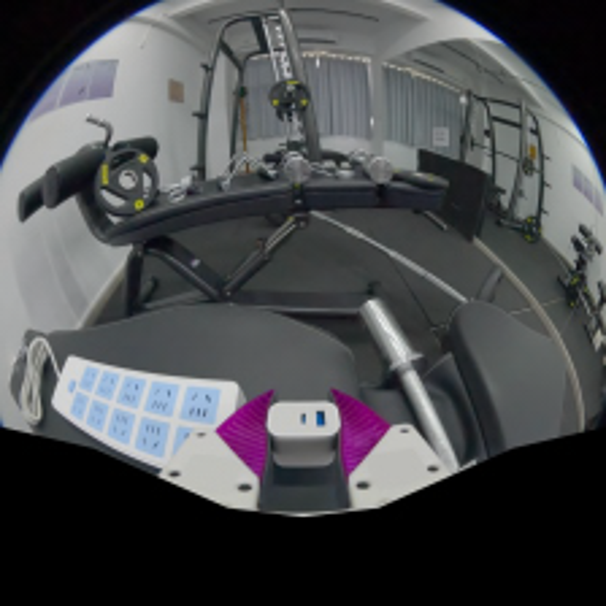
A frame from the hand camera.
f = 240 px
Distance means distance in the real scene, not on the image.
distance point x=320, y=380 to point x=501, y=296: 1.65 m.
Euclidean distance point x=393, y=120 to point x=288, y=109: 3.13 m.
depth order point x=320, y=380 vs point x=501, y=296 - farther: Point x=501, y=296.
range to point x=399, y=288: 1.24 m.
